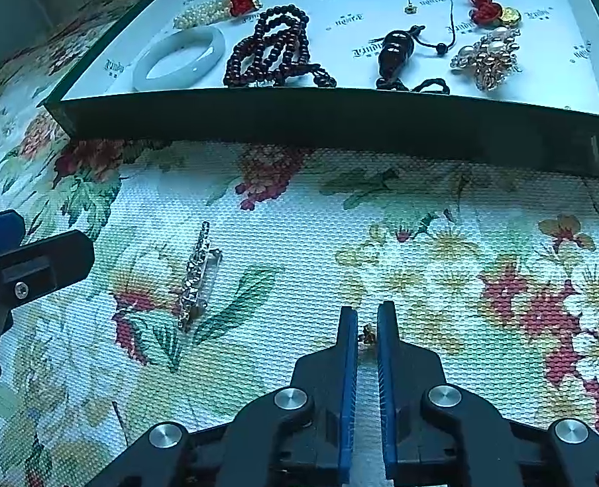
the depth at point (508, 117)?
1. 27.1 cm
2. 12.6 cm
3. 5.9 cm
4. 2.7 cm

2

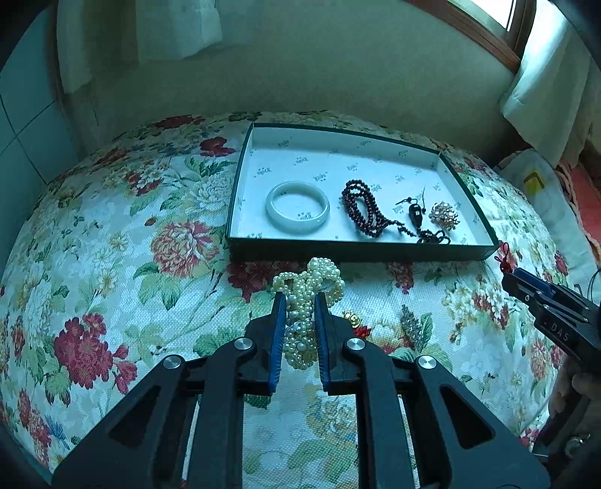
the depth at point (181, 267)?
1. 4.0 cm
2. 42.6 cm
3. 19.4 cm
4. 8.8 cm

3

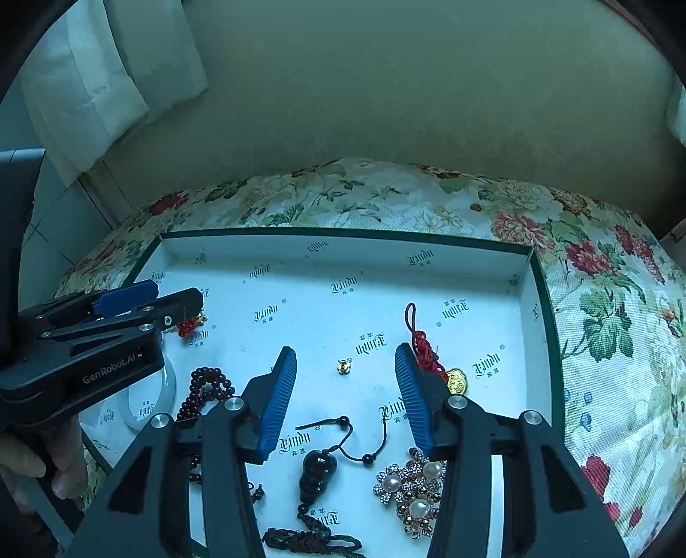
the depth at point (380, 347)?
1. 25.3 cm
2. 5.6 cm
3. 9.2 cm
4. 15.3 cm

4

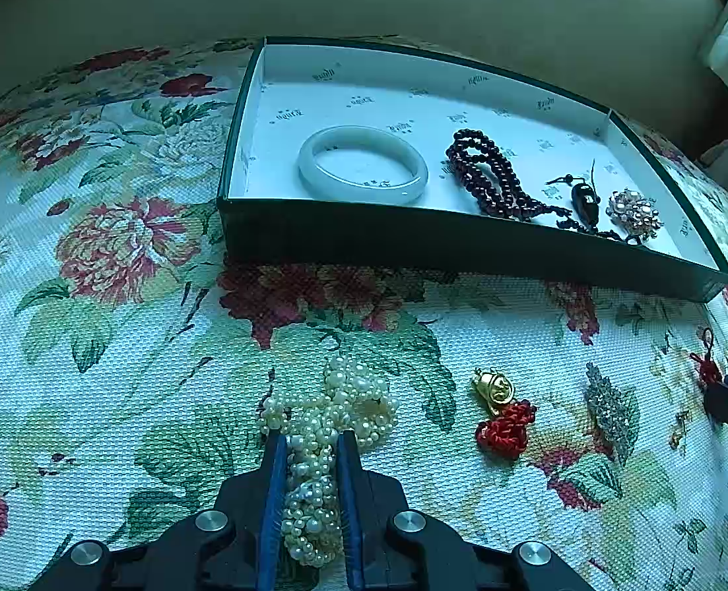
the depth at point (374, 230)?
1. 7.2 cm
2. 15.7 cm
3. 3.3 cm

2

